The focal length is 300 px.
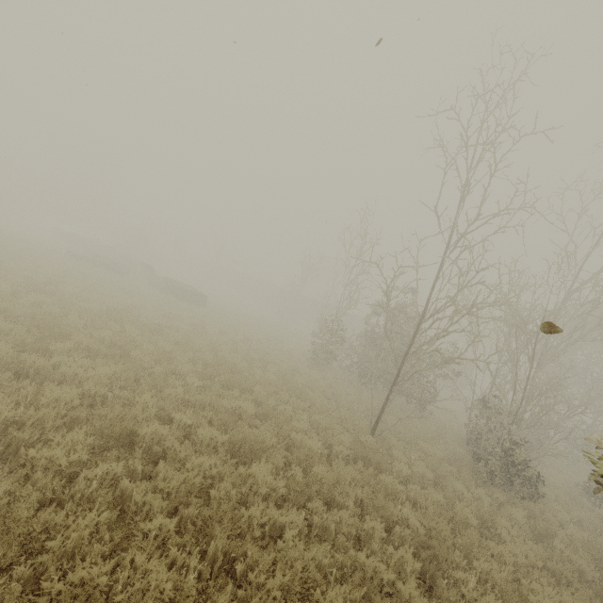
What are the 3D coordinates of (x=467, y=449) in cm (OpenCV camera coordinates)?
(767, 685, 1391)

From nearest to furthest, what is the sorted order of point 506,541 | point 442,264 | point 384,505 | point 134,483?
1. point 134,483
2. point 384,505
3. point 506,541
4. point 442,264

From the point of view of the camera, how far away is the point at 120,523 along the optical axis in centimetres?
424

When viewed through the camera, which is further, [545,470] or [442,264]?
[545,470]

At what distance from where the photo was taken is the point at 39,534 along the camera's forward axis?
3473 millimetres

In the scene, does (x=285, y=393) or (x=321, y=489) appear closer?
(x=321, y=489)

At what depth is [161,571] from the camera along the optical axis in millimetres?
3219

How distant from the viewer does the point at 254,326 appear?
28.2 meters

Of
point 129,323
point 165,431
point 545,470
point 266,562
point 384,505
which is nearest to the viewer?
point 266,562

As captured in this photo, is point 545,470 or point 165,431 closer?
point 165,431

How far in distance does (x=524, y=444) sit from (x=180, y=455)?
11.8 m

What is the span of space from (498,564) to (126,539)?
7.45 meters

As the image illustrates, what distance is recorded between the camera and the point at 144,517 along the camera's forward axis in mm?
4473

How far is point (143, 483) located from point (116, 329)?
792 centimetres

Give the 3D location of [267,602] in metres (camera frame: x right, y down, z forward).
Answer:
(-0.42, 3.63, 3.64)

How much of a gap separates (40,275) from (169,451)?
1436 cm

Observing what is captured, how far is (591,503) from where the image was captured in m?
12.8

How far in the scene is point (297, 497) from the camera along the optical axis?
5863 mm

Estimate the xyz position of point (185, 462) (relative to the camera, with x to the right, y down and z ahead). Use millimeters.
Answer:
(-2200, 3037, 5699)

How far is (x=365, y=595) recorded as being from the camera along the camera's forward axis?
463 cm
